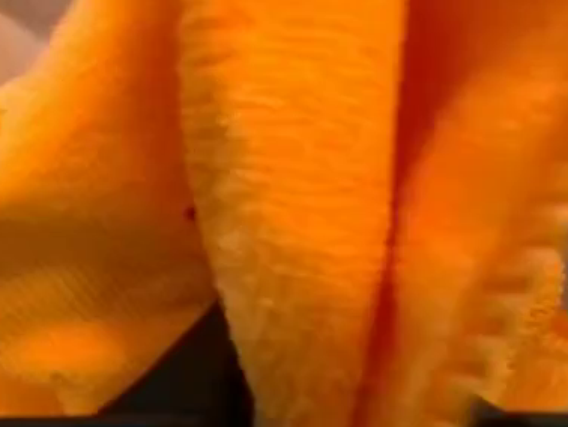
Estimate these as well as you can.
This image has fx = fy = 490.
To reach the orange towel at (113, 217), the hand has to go left.
